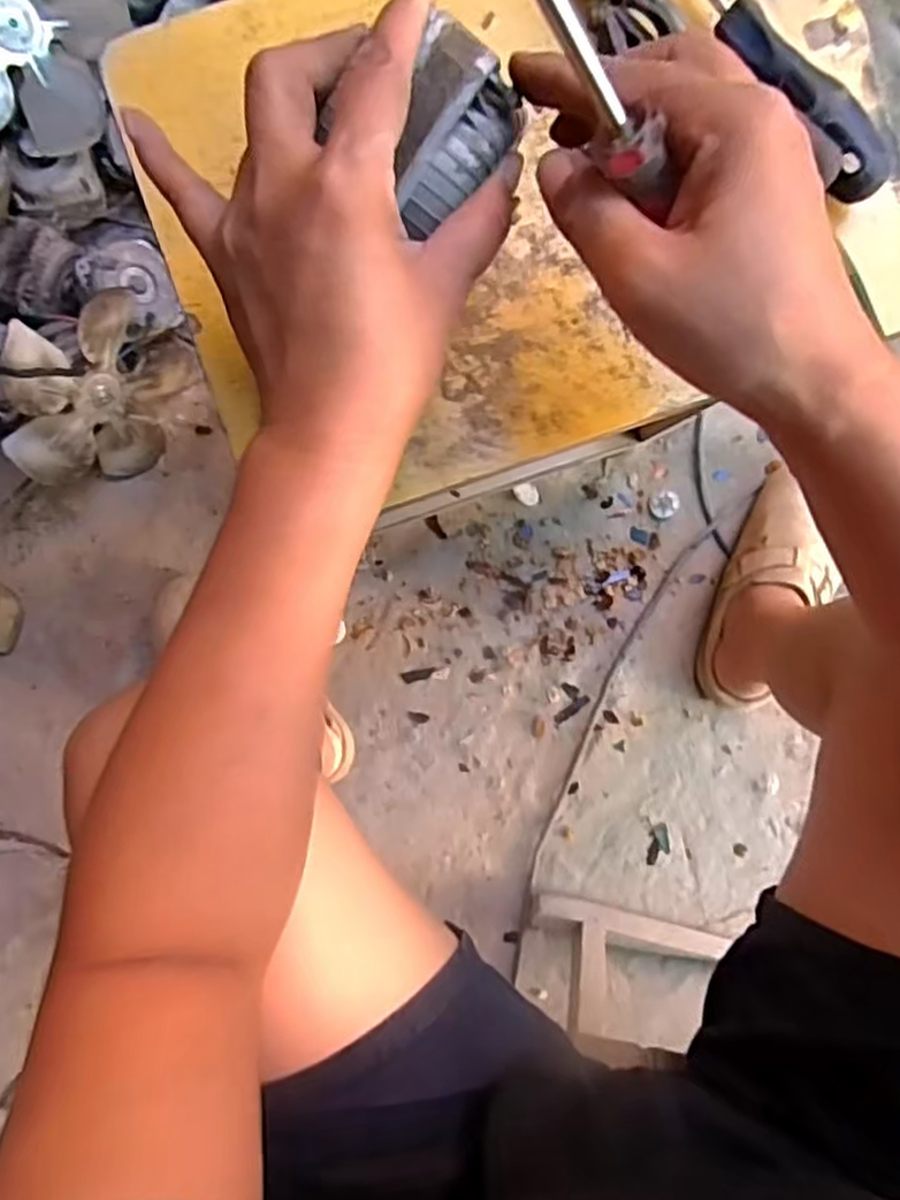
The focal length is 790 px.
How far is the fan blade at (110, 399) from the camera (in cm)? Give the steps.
Edge pixels: (112, 288), (112, 479)
Physical span ≈ 17.5 cm
Apparent span = 479 - 288 = 191 px
Distance = focal length · physical span / apparent span = 790 · 17.5 / 191 = 72.4 cm
